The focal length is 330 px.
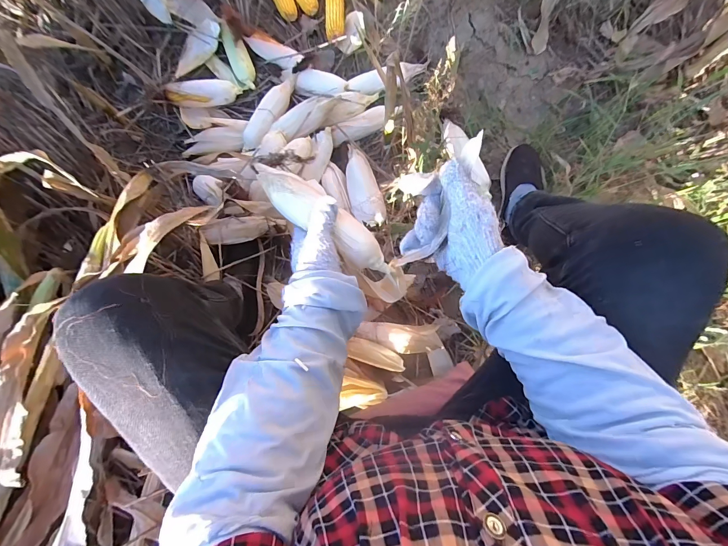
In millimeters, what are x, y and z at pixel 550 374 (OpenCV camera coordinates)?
(179, 98, 318)

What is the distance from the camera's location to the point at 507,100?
33.28 inches

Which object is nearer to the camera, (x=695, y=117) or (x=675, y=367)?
(x=675, y=367)

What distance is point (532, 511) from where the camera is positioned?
21.9cm

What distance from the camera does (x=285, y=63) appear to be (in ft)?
2.93

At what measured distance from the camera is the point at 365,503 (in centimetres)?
22.9

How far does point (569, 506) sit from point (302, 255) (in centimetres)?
33.7

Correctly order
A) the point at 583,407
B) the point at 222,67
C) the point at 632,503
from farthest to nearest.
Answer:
the point at 222,67
the point at 583,407
the point at 632,503

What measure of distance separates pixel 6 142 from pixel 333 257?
0.70m

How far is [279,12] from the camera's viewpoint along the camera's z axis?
937mm

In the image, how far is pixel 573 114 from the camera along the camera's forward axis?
2.668 ft

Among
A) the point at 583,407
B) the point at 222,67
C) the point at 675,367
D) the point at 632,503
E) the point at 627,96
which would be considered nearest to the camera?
the point at 632,503

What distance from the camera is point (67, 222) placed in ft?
2.23

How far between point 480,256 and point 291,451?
10.58 inches

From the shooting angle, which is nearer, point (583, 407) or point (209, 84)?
point (583, 407)

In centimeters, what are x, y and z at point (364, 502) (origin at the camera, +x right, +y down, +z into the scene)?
(0.0, 15.9, 23.0)

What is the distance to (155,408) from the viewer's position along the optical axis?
31.8 centimetres

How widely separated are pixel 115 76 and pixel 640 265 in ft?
3.99

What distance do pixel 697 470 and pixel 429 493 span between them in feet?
0.67

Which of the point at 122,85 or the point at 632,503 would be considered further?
the point at 122,85

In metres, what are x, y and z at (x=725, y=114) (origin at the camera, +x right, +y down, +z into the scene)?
(0.914, -0.402, 0.838)

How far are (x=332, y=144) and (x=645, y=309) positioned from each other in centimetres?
73.6

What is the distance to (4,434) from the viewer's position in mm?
444
